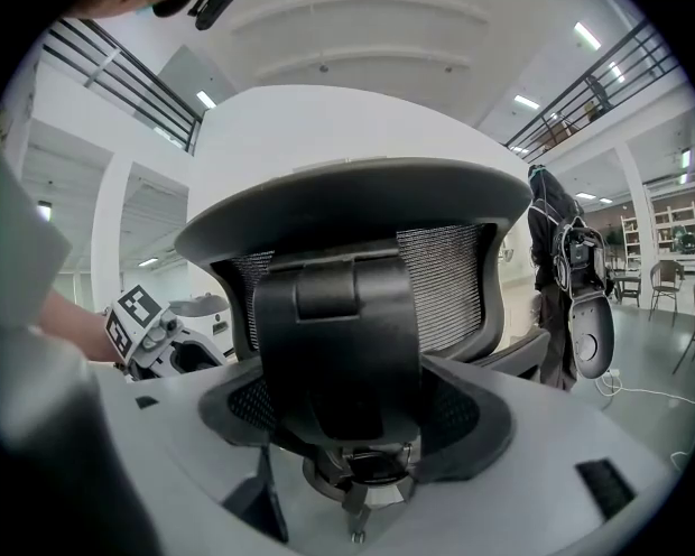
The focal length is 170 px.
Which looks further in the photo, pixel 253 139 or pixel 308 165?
pixel 253 139

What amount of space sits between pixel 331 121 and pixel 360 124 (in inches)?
10.81

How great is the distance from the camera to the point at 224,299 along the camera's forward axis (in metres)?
1.150

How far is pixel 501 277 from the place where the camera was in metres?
1.106

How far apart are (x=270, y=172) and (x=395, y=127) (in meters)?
1.185

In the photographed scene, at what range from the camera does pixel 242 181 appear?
129.9 centimetres

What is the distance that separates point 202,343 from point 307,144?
5.387 ft

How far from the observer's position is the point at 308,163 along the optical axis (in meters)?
1.236

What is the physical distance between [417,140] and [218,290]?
2255mm

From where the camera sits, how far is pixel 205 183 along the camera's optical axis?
53.65 inches

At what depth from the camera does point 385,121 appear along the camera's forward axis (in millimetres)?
1187

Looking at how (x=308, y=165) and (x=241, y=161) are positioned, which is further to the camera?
(x=241, y=161)

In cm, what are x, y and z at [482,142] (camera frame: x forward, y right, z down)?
(112.6, 134.8, -135.6)

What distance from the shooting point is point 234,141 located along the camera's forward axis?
51.64 inches

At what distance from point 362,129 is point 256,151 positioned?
1.017 m

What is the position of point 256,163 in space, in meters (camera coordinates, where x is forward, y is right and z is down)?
(1.282, -0.854, -1.060)

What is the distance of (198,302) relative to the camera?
0.910m

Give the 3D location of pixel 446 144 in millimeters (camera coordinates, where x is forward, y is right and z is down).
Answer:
(1160, 902, -1228)

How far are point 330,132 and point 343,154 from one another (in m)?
0.286

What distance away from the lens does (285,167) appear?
1254 mm
